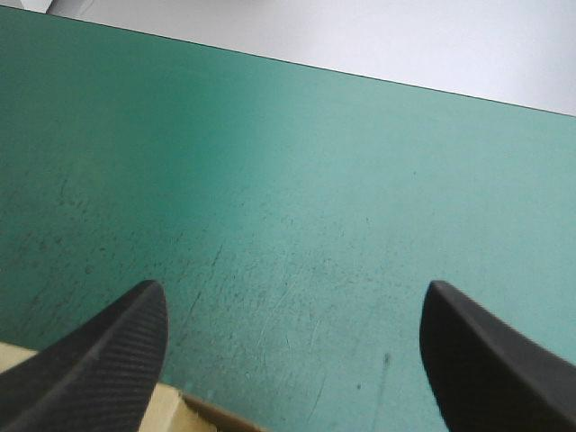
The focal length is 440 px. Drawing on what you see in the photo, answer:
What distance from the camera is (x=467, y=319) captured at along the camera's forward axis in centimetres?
9.6

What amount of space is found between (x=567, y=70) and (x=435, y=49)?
7.05 inches

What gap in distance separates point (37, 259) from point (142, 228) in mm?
107

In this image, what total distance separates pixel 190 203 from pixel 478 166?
1.134 ft

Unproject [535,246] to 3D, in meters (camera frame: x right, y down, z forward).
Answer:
(0.270, 0.056, 0.489)

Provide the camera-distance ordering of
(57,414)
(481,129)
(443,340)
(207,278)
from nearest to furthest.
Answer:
(57,414), (443,340), (207,278), (481,129)

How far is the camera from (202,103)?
0.58 metres

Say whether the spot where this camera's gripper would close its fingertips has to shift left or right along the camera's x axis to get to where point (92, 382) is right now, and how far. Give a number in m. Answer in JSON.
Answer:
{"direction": "left", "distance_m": 0.036}

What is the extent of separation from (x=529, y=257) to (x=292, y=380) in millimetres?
284

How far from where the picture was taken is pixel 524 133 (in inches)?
22.39

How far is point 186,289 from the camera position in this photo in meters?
0.45

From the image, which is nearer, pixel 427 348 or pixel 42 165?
pixel 427 348

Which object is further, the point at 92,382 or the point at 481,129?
the point at 481,129

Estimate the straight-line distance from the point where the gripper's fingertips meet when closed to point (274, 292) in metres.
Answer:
0.34

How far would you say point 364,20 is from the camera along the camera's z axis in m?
0.63

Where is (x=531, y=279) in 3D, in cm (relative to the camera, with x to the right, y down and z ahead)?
(25.5, 8.8, 46.9)

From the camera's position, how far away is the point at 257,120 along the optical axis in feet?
1.86

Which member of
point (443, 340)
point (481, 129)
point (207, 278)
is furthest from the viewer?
point (481, 129)

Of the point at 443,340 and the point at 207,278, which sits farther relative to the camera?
the point at 207,278

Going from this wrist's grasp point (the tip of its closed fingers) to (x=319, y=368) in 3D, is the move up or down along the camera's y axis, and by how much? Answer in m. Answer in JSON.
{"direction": "down", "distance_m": 0.131}

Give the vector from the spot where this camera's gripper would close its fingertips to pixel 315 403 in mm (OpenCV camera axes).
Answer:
(24, 156, 282)

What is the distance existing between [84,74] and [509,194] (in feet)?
1.83

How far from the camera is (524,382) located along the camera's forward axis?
2.89 inches

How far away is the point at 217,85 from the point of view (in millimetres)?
596

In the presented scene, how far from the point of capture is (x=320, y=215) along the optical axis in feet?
1.64

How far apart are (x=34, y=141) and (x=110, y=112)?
93 millimetres

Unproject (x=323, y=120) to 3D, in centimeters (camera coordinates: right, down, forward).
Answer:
(4.7, -9.7, 57.1)
